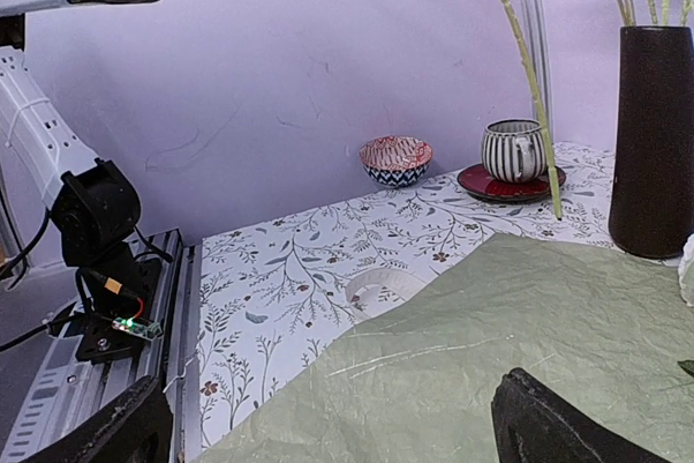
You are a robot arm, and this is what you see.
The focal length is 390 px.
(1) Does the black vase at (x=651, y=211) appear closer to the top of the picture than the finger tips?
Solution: Yes.
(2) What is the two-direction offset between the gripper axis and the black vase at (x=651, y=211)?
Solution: You'd move 29.4 centimeters to the right and 3.9 centimeters down.
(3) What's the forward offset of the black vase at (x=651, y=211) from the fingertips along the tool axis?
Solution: 17.7 centimeters.
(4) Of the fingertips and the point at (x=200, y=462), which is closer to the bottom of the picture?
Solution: The point at (x=200, y=462) is closer to the bottom edge than the fingertips.
